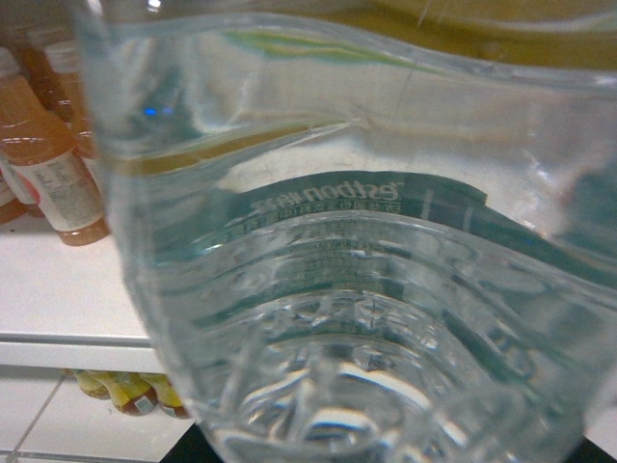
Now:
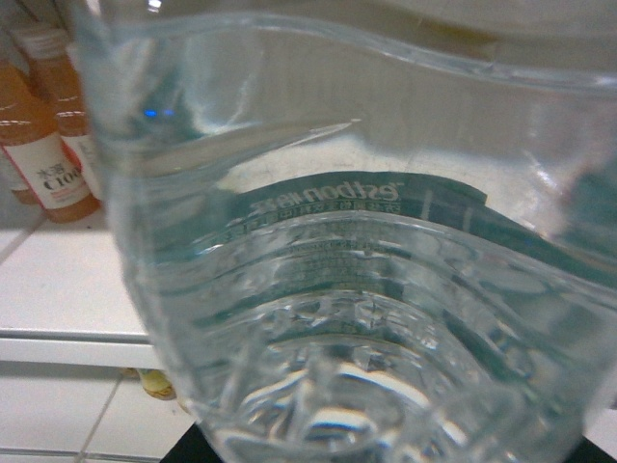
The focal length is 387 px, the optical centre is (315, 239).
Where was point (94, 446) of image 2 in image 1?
[29, 445]
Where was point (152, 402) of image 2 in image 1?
[89, 402]
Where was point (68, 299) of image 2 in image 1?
out of view
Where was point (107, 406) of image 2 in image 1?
[45, 405]
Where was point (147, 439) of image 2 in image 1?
[80, 437]
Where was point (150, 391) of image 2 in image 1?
[86, 390]
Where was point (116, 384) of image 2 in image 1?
[57, 384]
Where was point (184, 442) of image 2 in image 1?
on the gripper
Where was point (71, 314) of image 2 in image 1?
out of view
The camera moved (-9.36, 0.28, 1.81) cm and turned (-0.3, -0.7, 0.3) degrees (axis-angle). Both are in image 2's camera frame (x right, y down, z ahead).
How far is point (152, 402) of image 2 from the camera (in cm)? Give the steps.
Match in image 1: (89, 402)
Lens distortion: small
Without the rotation = (89, 402) rotated by (0.3, 0.7, -0.3) degrees = (97, 400)
Parallax in x = 97 - 152 = -55 px
Pixels from centre = 97 - 315 = -218 px
Depth = (focal length * move right - pixels from centre * move ahead) / parallax = (387 * (-9.36) - (-218) * 1.81) / (-55) = (-3622.32 - (-394.58)) / (-55) = -3227.74 / (-55) = 58.7 cm
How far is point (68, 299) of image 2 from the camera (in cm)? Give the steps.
Match in image 1: out of view, so can't triangulate
Depth ≈ 36.5 cm
